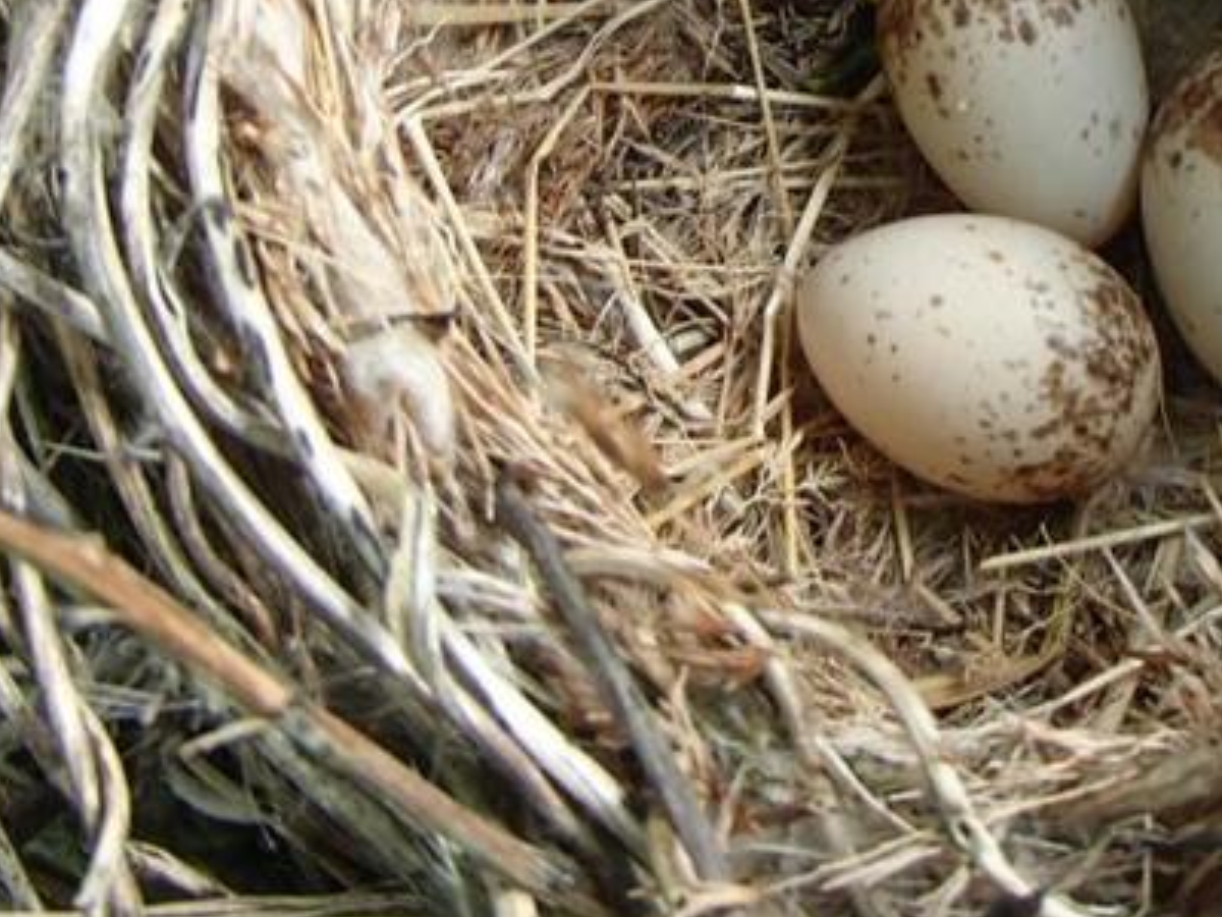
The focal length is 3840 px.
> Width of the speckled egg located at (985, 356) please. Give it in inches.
0.6 inches.
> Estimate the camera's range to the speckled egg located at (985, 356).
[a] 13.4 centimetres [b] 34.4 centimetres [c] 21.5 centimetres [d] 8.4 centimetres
[c]
